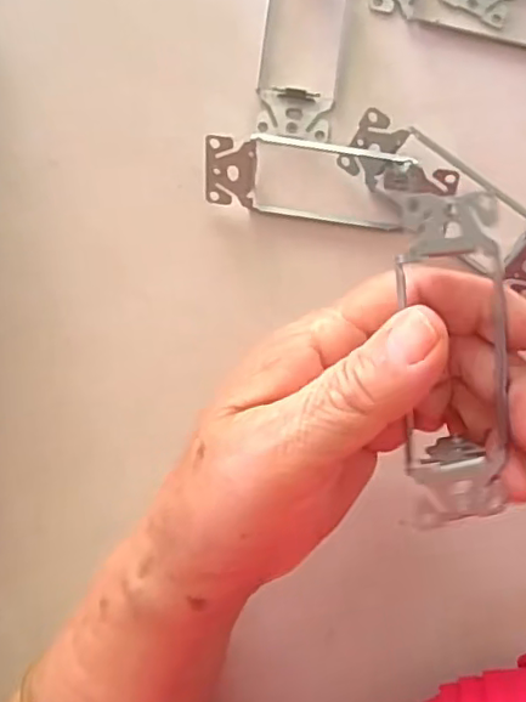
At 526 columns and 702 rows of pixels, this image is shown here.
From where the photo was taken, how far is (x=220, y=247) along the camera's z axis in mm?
318

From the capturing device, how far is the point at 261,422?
20.9cm

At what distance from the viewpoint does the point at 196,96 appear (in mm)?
316

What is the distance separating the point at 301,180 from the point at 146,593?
17.8 centimetres

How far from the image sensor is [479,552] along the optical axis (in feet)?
1.051

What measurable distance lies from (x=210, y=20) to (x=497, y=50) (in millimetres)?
133

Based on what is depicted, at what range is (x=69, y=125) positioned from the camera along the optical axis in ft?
1.050

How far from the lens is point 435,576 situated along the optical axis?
0.324 m

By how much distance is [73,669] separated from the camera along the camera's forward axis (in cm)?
26.7

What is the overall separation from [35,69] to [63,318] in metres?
0.112

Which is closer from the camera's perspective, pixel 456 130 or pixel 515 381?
pixel 515 381

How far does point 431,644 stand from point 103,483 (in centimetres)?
16.5

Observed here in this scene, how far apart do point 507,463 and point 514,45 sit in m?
0.195

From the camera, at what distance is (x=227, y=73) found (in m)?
0.312

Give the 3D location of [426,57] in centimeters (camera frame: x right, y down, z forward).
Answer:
(7.5, -13.5, 30.3)

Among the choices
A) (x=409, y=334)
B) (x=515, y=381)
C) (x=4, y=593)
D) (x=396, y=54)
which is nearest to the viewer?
(x=409, y=334)

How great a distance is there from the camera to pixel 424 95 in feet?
0.999

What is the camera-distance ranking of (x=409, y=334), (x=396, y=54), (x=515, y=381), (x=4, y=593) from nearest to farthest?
(x=409, y=334), (x=515, y=381), (x=396, y=54), (x=4, y=593)

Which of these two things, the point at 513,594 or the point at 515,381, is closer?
the point at 515,381

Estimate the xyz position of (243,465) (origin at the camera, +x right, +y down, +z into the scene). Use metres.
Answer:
(-0.005, 0.032, 0.207)

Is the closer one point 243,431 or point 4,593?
point 243,431

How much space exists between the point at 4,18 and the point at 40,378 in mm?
162

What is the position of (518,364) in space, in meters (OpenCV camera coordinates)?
(0.086, 0.005, 0.227)
